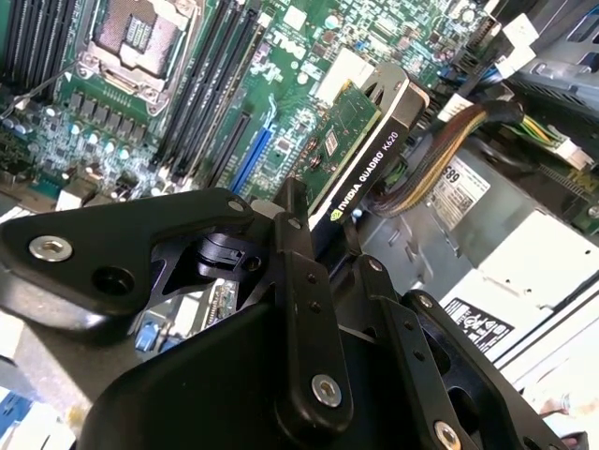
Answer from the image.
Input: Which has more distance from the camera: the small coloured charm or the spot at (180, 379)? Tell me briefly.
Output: This image doesn't seem to have a small coloured charm in it.
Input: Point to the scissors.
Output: This photo doesn't show any scissors.
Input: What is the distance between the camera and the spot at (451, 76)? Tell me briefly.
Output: 27.9 cm, roughly.
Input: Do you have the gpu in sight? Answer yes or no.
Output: yes
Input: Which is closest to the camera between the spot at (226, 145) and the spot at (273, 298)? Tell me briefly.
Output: The spot at (273, 298) is nearer.
